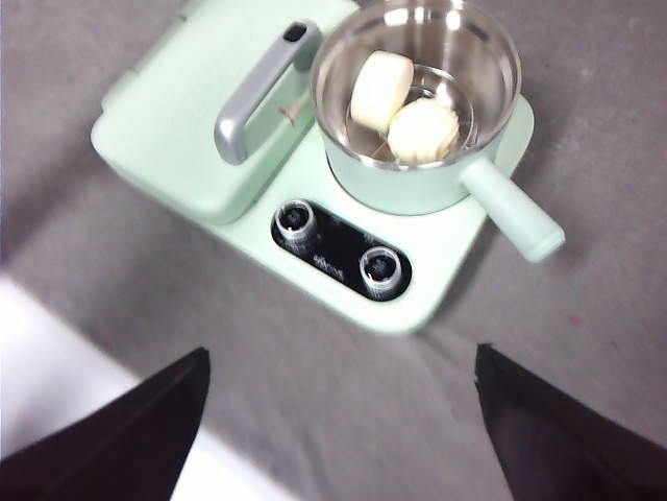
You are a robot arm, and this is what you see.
the ridged bun @ (422,127) horizontal side vs hand	Right.
offset to the smooth bun @ (377,90), gripper frame	Right by 2.8 centimeters / up by 5.5 centimeters / forward by 28.5 centimeters.
forward fingertip travel left to the steamer	24.2 centimeters.
